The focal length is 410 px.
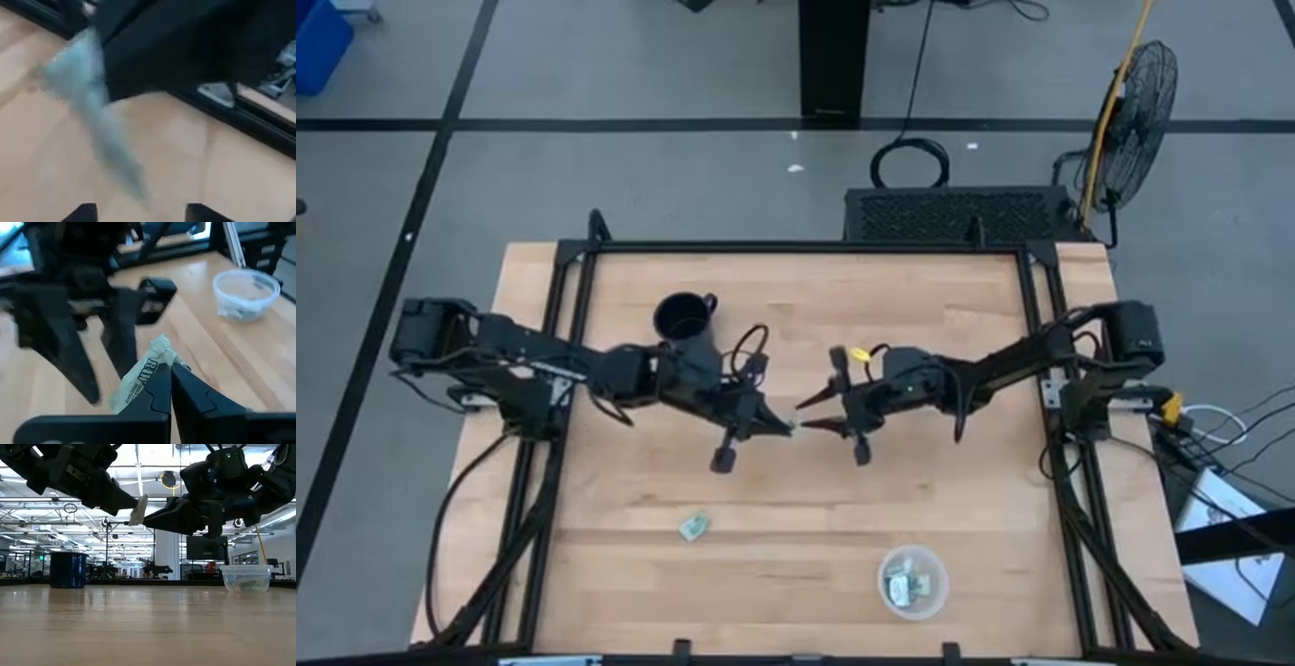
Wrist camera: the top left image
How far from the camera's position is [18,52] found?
42.7 centimetres

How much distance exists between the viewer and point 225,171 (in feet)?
1.39

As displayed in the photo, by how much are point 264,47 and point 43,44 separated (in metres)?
0.36

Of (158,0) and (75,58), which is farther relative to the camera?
(158,0)

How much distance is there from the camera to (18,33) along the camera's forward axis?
465 mm

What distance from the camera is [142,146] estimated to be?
0.39m

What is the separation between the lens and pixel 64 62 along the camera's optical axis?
9.9 cm

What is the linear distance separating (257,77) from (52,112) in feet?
0.80

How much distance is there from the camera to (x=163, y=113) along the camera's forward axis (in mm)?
467

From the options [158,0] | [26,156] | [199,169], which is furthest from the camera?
[199,169]

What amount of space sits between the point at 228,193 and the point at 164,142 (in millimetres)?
78

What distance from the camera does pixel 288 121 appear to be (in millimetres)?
589

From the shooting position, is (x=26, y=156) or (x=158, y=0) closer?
(x=158, y=0)

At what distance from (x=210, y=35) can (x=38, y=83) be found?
0.934ft

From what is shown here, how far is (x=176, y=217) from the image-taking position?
0.32 metres

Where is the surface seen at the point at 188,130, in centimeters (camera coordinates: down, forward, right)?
(2.2, 46.4, 4.4)

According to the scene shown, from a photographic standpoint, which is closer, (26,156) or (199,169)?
(26,156)

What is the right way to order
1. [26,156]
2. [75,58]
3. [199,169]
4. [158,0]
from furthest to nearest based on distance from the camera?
[199,169] → [26,156] → [158,0] → [75,58]

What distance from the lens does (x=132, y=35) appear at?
0.370 ft

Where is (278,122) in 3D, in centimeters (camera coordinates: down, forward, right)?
(1.7, 57.1, 17.2)

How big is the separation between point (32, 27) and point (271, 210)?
33.8 centimetres

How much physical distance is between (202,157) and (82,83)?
0.34 meters

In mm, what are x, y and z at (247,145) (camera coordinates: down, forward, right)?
(42, 503, 116)
